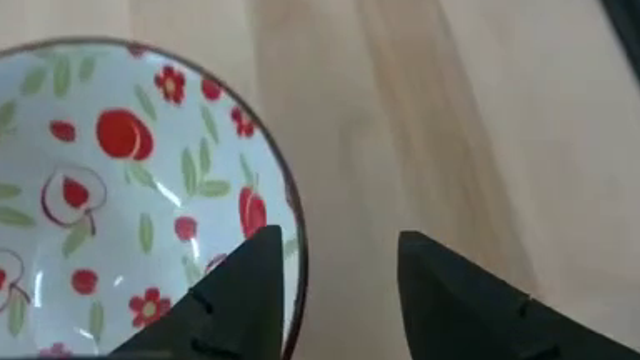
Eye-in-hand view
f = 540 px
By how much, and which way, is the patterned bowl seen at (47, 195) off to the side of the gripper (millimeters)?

Close to 90 millimeters left.

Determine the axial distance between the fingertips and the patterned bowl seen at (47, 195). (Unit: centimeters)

6.0 centimeters.

